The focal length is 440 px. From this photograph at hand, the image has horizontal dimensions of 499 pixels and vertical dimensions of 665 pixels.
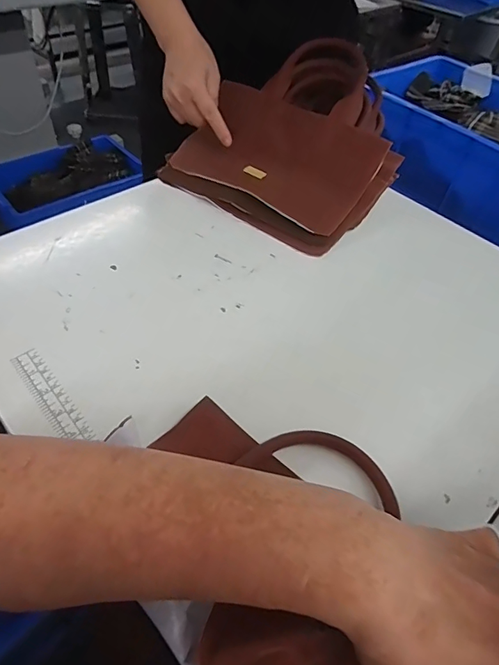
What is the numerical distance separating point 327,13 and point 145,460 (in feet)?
2.42

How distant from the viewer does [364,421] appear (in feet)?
1.21

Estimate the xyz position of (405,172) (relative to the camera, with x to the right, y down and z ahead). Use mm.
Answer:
(385, -397, 1081)

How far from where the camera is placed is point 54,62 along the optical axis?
2.21 metres

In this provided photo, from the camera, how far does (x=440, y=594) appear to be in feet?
0.59

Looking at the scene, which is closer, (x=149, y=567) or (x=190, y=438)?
(x=149, y=567)

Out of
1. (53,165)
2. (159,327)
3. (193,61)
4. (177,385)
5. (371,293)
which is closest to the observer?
(177,385)

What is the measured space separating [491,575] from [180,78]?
0.57 m

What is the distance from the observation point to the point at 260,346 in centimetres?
40.4

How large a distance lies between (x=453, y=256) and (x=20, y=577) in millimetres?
490

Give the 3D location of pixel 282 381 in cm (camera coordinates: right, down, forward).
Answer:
(2.9, 4.3, 38.4)

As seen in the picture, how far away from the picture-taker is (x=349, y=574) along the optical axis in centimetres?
17.2

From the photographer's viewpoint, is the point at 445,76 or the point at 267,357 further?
the point at 445,76

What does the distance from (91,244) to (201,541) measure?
382 millimetres

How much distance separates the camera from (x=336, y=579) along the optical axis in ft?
0.56

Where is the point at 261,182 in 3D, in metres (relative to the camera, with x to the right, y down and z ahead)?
(0.015, -0.186, 0.542)

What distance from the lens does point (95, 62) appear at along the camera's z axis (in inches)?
94.05

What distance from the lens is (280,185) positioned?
53.7 cm

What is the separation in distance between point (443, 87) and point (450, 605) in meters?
1.32

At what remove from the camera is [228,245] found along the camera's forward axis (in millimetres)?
496

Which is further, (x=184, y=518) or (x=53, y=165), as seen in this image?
(x=53, y=165)

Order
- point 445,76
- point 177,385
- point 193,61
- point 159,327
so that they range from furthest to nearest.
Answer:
point 445,76, point 193,61, point 159,327, point 177,385

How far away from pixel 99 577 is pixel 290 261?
36.4cm
